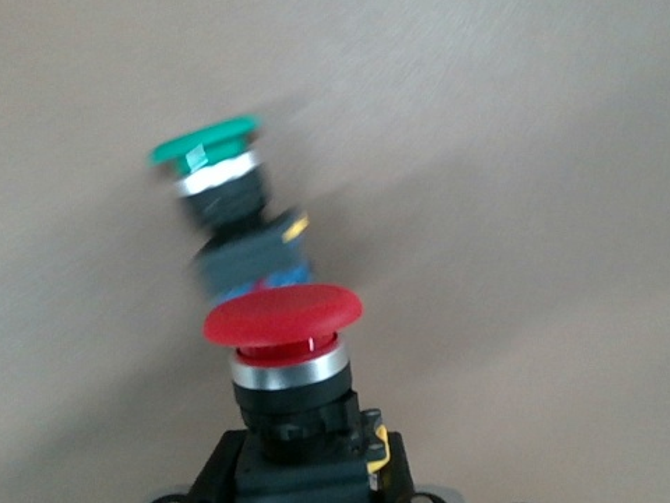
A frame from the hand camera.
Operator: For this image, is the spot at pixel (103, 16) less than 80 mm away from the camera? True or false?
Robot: False
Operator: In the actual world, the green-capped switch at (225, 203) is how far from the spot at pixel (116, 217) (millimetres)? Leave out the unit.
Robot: 56
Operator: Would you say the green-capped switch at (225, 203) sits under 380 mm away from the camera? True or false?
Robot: True
